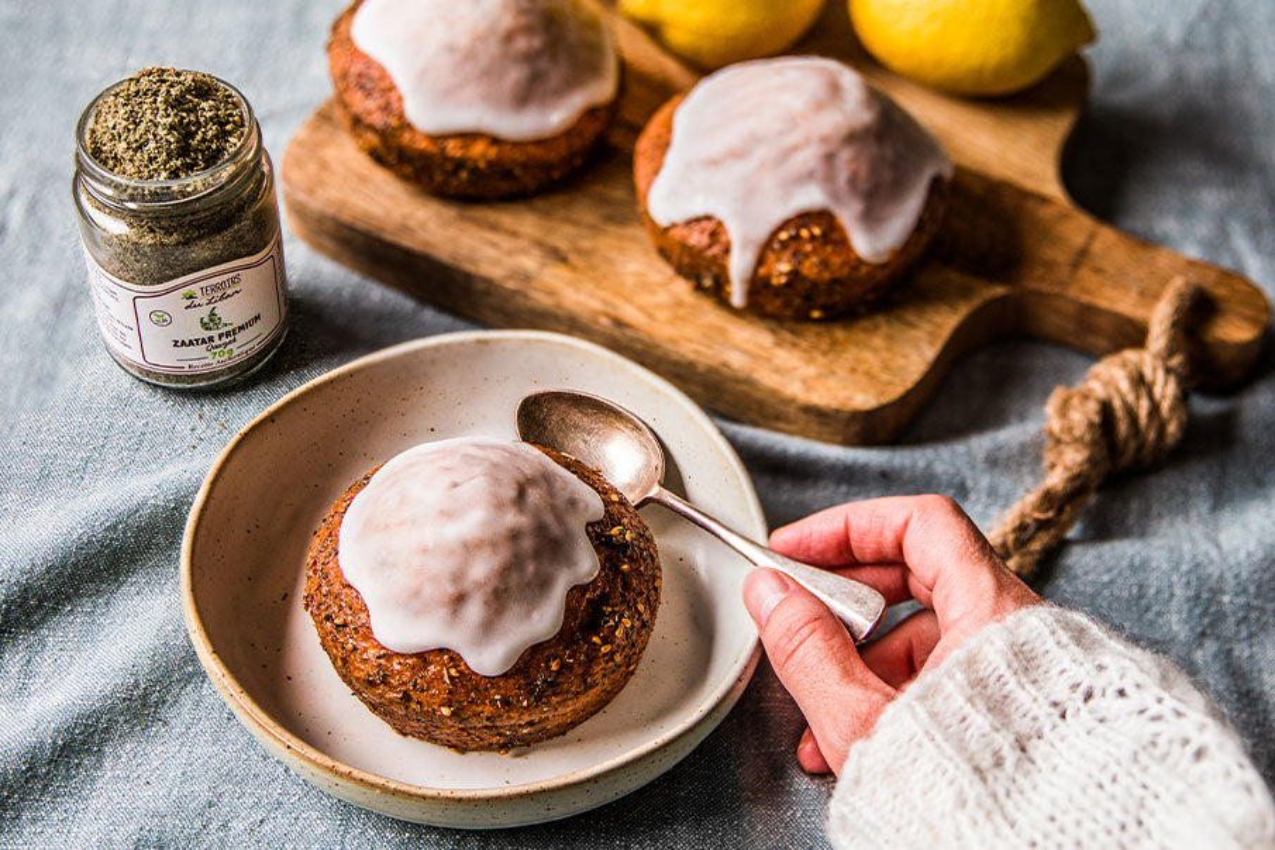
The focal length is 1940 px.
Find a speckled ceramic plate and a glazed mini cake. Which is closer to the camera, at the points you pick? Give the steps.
Speckled ceramic plate: pixel (376, 429), depth ≈ 55.3 cm
Glazed mini cake: pixel (482, 594), depth ≈ 47.0 cm
Compare the depths: 47.0 < 55.3
Closer to the camera: glazed mini cake
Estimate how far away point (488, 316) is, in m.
0.62
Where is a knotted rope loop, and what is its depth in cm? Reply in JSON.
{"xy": [1103, 430], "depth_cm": 58.6}
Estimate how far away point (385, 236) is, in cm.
60.8
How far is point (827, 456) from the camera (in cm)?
58.7
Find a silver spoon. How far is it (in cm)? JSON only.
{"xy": [644, 475], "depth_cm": 54.3}
